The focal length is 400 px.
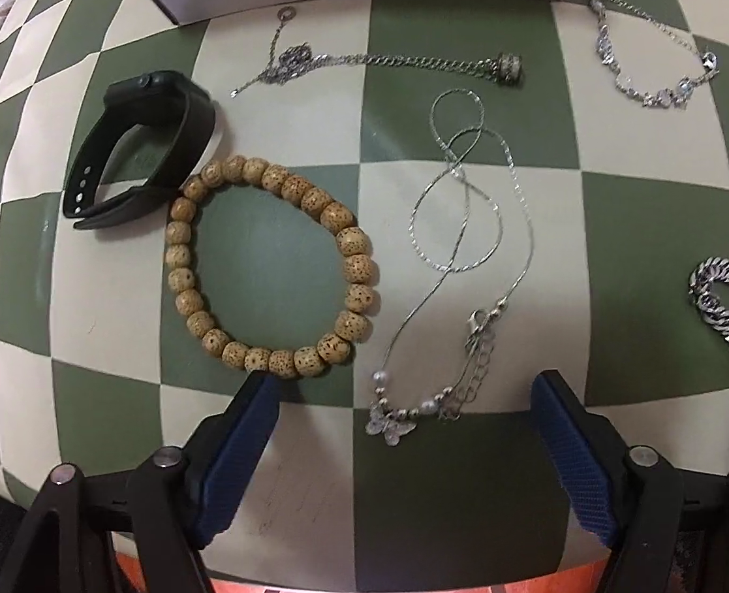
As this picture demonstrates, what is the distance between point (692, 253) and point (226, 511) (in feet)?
0.55

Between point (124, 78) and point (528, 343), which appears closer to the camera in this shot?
point (528, 343)

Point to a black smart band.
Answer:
[165,111]

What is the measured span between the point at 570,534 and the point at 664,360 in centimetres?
7.3

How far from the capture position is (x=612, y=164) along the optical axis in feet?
0.39

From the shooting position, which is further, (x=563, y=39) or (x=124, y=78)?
(x=124, y=78)

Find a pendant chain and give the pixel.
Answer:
(401, 59)

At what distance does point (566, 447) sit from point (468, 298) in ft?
0.18

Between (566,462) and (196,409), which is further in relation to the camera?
(196,409)

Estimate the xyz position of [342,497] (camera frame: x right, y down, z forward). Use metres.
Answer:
(-0.009, 0.071, 0.129)

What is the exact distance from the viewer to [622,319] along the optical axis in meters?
0.12

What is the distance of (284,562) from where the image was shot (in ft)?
0.43

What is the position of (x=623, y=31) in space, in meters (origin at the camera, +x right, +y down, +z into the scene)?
(0.109, -0.113, 0.116)

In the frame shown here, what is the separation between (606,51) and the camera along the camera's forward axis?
0.384 ft

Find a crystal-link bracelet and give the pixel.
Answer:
[649, 95]

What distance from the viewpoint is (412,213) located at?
12.8 cm

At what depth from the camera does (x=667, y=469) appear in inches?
2.42

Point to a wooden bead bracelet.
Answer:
(351, 241)

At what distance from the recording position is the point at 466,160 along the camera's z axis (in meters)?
0.13

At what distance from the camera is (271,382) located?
11.9cm

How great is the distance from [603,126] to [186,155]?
0.15m
